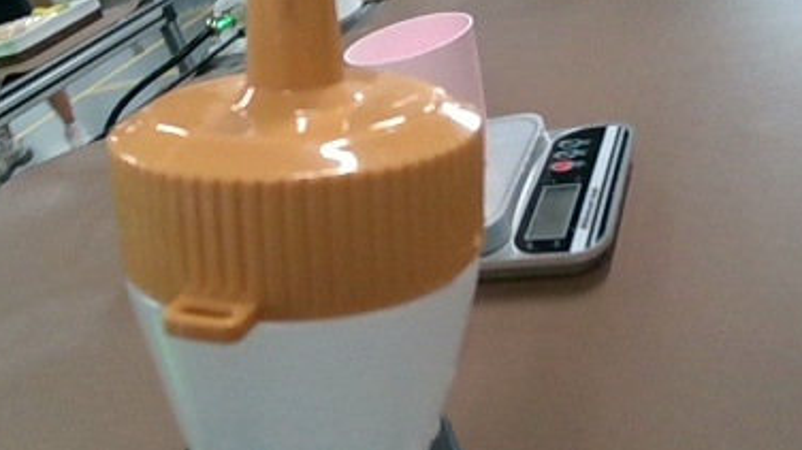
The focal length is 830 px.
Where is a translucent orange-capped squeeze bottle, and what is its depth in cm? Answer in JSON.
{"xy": [301, 195], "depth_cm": 8.7}
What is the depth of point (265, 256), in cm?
8.9
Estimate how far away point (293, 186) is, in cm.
8.7
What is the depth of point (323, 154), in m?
0.090
